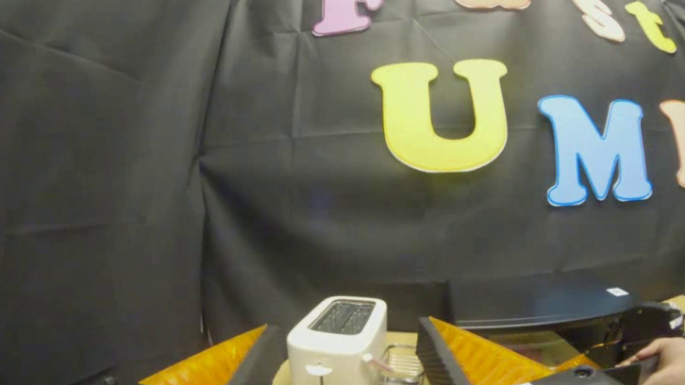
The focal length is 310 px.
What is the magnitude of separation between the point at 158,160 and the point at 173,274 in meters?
0.315

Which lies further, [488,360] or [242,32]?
[242,32]

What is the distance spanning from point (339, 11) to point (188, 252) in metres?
0.954

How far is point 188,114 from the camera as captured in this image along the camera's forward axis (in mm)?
729

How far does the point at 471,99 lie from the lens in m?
0.691

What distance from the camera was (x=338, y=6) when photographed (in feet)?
2.786

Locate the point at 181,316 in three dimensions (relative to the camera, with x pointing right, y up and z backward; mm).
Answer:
(-407, -359, -629)

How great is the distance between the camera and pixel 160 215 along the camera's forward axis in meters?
0.621

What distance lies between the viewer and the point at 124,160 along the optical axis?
54.4 cm

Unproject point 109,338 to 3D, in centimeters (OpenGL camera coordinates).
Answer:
(-50.5, -36.2, -43.4)

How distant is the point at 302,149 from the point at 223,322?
62.9 centimetres

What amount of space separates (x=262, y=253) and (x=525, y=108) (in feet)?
2.693

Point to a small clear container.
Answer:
(400, 376)

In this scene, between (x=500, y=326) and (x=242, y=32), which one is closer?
(x=500, y=326)

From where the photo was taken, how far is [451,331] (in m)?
0.125

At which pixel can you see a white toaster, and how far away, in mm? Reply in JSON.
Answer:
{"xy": [337, 353], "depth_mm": 365}

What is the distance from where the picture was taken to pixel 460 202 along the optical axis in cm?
66.7

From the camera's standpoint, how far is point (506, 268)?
63.5 cm

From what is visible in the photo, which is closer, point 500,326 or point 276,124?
point 500,326
